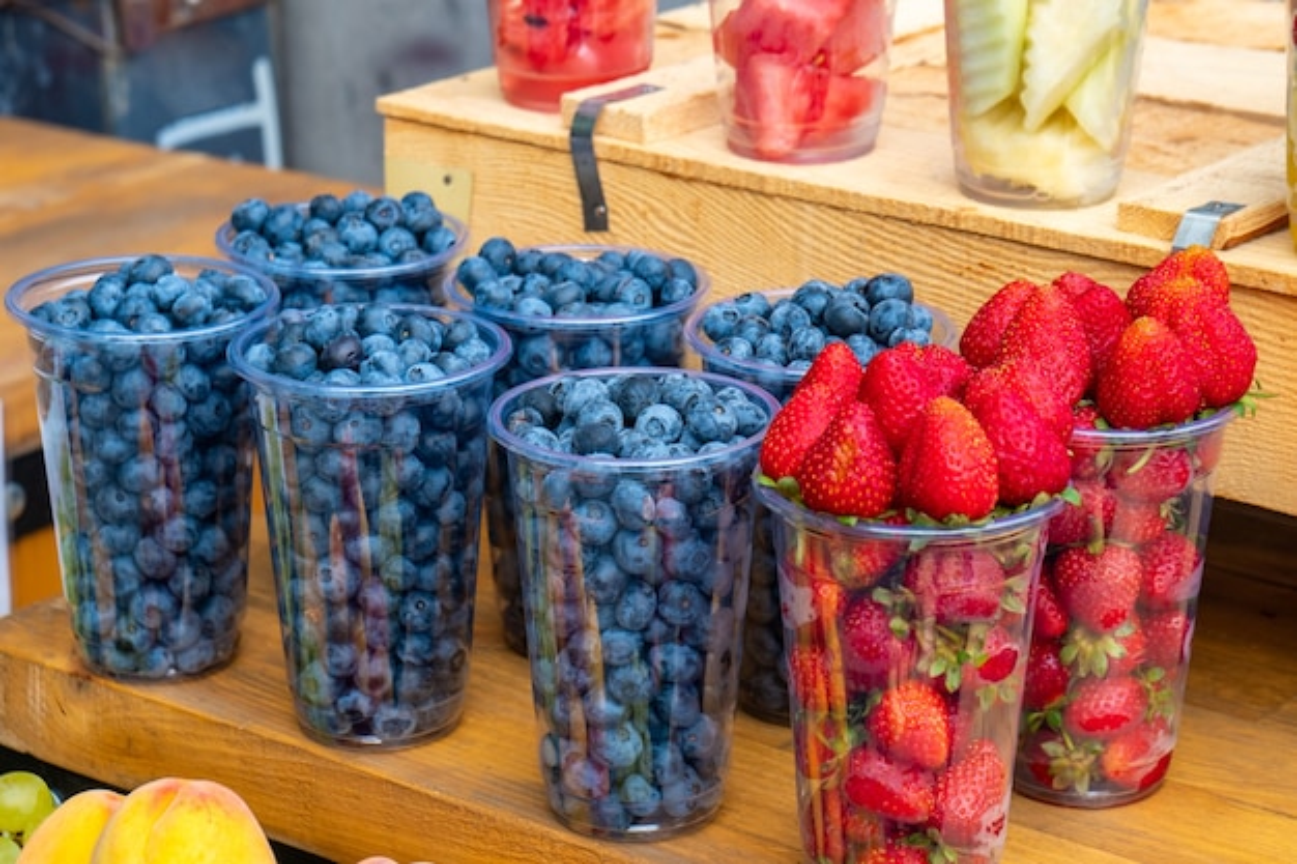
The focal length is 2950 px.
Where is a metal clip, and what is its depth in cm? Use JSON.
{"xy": [587, 152], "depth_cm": 130.7}
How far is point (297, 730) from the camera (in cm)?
115.3
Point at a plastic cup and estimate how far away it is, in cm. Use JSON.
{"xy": [632, 610], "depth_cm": 103.0}
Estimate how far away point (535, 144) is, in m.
1.33
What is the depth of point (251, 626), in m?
1.24
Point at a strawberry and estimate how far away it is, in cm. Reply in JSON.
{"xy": [1020, 444], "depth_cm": 96.6}
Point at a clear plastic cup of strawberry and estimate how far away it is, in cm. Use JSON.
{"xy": [1119, 614], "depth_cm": 104.5}
